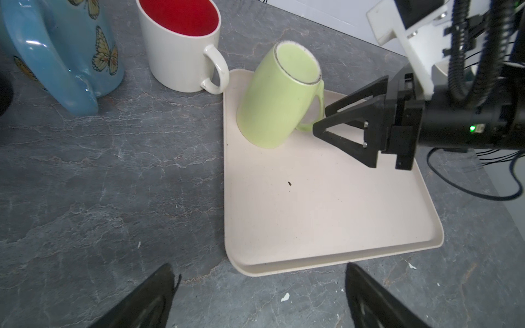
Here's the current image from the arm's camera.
Which way is the white mug seen at (175, 59) from the gripper, left or right? left
The gripper needs to line up with the glossy glazed green mug seen at (273, 107); what side-to-side move does that take? right: 14 mm
Could you tell me how far to the left or right the cream tray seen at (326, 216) is from the fingers? right: 94 mm
If we only count the gripper's forward direction, how far is the cream tray from the fingertips? 140 mm
how far up or down should you move the gripper, in its own frame, to line up on the glossy glazed green mug seen at (273, 107)? up: 49 mm
